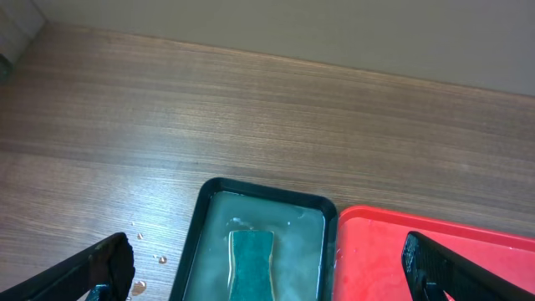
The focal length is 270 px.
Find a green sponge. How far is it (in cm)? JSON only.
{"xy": [249, 242], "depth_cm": 34.7}
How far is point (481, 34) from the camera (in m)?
0.414
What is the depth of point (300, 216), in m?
0.392
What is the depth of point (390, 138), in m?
0.454
